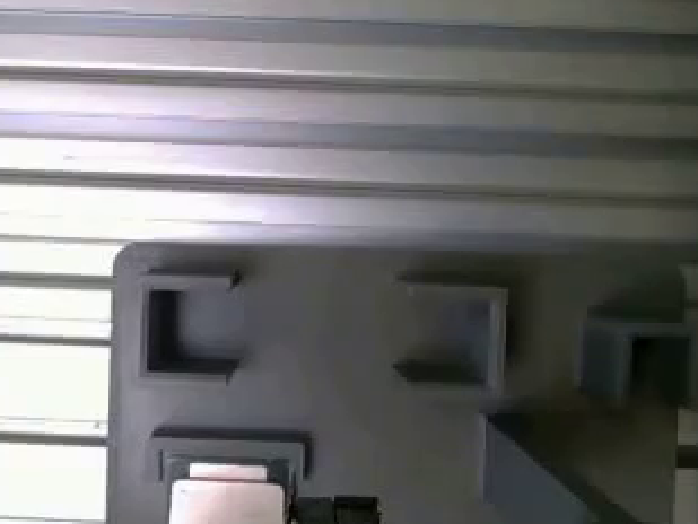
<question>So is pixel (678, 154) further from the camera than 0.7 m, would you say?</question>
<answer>nope</answer>
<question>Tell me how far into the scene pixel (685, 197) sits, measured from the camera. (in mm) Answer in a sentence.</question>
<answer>From the lens, pixel (685, 197) is about 357 mm away.</answer>
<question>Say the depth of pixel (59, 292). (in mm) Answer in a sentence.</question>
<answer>Measured from the camera, pixel (59, 292) is 339 mm away.</answer>
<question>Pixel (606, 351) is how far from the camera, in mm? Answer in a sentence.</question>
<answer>The camera sees pixel (606, 351) at a depth of 324 mm.</answer>
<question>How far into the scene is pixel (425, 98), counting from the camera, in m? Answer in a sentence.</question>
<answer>Pixel (425, 98) is at a depth of 0.348 m.</answer>
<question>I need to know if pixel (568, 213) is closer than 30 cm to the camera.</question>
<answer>nope</answer>
